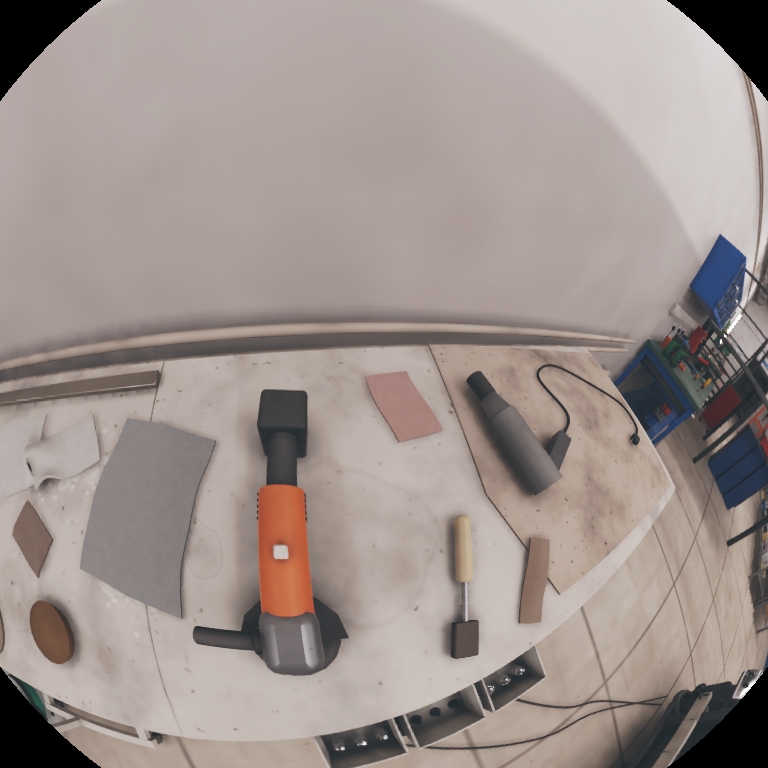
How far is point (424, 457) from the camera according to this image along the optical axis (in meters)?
0.51

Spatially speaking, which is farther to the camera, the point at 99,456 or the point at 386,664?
the point at 99,456

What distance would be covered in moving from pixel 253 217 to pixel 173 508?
1.699 ft

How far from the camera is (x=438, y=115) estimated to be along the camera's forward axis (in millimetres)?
361

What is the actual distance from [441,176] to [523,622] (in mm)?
836

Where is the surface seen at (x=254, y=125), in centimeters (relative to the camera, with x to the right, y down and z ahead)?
(-21.3, -42.6, 30.2)

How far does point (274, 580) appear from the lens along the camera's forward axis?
0.24m

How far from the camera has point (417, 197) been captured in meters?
0.50

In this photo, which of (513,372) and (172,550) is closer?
(172,550)

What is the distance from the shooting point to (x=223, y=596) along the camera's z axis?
27.4 centimetres

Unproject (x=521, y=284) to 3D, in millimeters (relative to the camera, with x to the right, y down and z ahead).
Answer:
(419, -303, 772)

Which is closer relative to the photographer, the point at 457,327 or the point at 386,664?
the point at 386,664

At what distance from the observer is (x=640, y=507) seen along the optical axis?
0.52 meters

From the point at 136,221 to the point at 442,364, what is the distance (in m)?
0.74

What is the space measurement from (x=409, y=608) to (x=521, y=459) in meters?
0.33

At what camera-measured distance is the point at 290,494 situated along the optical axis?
1.037ft

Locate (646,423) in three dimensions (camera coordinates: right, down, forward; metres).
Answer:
(2.128, 0.320, 1.627)

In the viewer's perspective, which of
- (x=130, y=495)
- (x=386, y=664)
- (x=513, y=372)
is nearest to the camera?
(x=386, y=664)

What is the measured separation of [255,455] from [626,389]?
3399 mm

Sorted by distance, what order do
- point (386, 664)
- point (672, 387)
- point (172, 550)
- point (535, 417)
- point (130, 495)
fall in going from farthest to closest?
point (672, 387)
point (535, 417)
point (130, 495)
point (172, 550)
point (386, 664)

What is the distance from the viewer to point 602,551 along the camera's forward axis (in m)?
0.42

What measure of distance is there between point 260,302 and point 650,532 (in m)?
2.92

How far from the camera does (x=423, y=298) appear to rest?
0.72 metres
